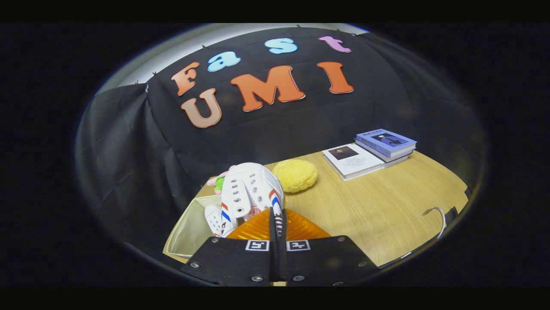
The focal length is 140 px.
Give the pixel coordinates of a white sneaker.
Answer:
(249, 189)

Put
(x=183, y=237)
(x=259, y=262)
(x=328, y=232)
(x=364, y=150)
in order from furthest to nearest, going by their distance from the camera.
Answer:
(x=364, y=150)
(x=328, y=232)
(x=183, y=237)
(x=259, y=262)

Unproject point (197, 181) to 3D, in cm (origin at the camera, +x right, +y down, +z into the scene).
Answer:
(-66.4, 19.5, 98.2)

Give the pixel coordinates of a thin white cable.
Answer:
[444, 221]

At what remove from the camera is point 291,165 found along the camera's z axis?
47.1cm

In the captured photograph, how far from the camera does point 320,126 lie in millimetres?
775

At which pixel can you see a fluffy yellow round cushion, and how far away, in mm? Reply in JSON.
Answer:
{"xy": [295, 175], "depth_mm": 433}

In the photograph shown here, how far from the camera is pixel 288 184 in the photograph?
0.43 m

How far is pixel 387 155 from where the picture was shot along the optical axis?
1.291 feet

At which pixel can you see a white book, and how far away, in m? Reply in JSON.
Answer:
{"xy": [353, 161], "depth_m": 0.498}

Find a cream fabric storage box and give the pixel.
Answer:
(189, 228)

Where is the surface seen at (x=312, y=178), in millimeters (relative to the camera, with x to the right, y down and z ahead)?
(105, 65, 439)

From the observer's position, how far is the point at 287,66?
1.970 feet

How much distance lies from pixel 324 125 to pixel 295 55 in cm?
50.9

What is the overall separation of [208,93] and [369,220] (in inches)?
38.77

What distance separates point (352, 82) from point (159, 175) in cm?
143.2

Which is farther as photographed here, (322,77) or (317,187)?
(322,77)

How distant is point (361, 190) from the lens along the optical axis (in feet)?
1.24

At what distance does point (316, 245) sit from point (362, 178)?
0.44 metres

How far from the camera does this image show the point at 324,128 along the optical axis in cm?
78.2

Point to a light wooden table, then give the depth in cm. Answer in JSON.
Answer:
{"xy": [386, 206], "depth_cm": 27.7}

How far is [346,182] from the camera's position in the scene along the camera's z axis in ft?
1.44
